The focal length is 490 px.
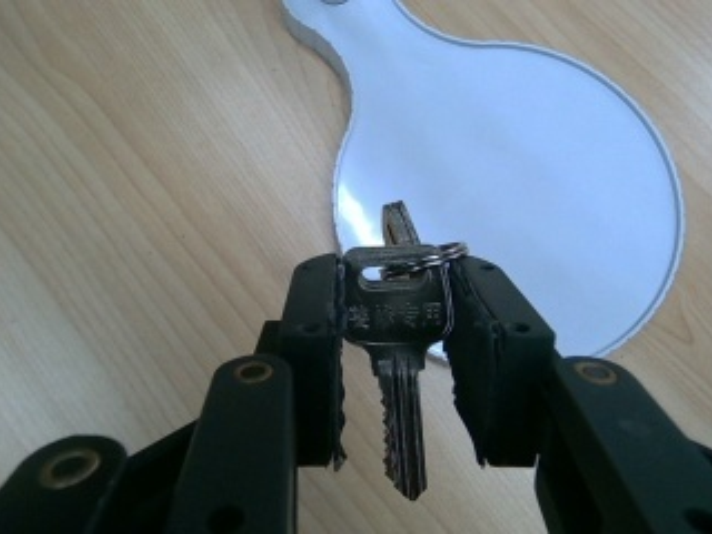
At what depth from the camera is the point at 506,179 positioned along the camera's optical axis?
0.238 meters

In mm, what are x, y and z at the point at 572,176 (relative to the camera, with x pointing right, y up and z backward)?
(107, 45, -239)

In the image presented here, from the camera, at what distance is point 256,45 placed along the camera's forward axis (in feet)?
0.863

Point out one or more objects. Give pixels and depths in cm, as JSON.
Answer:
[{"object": "key", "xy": [394, 323], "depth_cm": 8.8}]

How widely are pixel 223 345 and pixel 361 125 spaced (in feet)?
0.416

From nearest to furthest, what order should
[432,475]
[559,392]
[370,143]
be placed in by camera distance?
[559,392], [432,475], [370,143]

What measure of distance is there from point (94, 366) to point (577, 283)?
0.230m

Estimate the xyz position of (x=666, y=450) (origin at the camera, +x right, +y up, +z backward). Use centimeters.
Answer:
(3.5, -2.1, -5.4)

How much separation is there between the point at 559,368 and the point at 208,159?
219 mm

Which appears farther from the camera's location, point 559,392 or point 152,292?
point 152,292

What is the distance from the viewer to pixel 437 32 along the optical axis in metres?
0.249

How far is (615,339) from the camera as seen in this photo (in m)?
0.221

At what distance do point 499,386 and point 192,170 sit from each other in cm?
21.4

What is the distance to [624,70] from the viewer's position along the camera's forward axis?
0.861 feet

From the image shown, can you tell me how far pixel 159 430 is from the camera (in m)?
0.221

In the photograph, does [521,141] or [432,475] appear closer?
[432,475]

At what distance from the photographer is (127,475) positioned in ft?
0.189

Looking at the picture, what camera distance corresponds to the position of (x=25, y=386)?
0.224 metres
